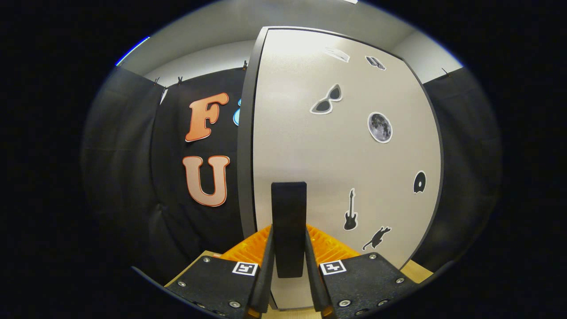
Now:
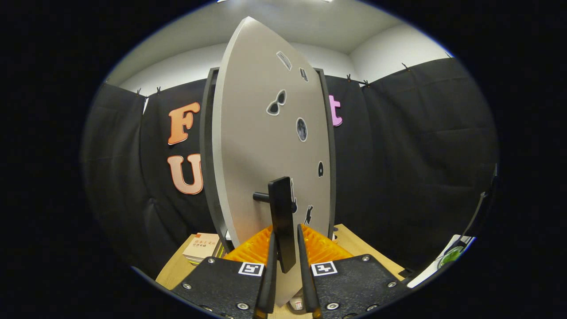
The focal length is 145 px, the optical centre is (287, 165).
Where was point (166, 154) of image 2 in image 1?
[182, 154]
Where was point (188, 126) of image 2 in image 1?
[212, 121]
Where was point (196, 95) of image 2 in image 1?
[225, 85]
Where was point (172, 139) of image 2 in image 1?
[190, 135]
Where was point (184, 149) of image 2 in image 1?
[205, 149]
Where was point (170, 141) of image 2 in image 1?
[188, 138]
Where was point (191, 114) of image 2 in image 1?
[217, 107]
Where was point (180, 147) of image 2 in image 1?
[199, 146]
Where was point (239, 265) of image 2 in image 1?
on the gripper
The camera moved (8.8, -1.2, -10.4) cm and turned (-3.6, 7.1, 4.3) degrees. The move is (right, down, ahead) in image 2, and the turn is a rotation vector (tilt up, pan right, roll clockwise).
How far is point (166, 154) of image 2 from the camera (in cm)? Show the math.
Match in image 1: (182, 154)
Lens distortion: too large to triangulate
Depth ~ 66.9 cm
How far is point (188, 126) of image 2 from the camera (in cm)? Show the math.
Match in image 1: (212, 121)
Lens distortion: too large to triangulate
Depth ~ 67.9 cm
